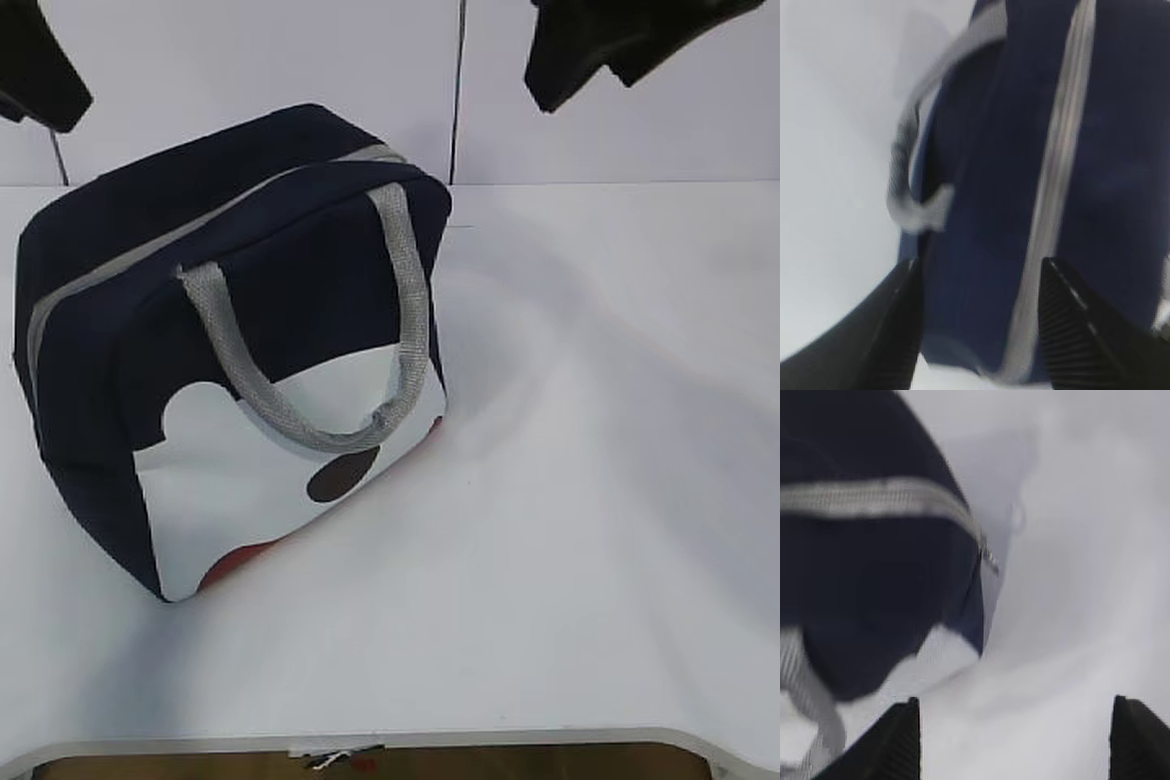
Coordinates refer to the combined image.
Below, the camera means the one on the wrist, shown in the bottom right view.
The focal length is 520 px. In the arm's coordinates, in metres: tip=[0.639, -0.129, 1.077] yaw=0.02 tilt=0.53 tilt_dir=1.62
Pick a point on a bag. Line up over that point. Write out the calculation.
Bag: pixel (813, 551)
Going straight down, the gripper lands at: (1012, 696)
Offset right in the picture ≈ -0.064 m
Offset up in the picture ≈ 0.054 m
Picture right, in the arm's axes = (cos(yaw), sin(yaw)) = (cos(0.02), sin(0.02)) = (1.000, 0.020)
Picture up, in the arm's axes = (-sin(yaw), cos(yaw)) = (-0.020, 1.000)
Move = offset right × picture right + offset up × picture up = -0.064 × (1.000, 0.020) + 0.054 × (-0.020, 1.000) = (-0.065, 0.053) m
New position = tip + move = (0.639, -0.129) + (-0.065, 0.053) = (0.574, -0.076) m
Length of the move = √((-0.065)² + 0.053²) = 0.084 m
Lined up before the move (within 0.02 m)? 0.084 ≥ 0.02, so no
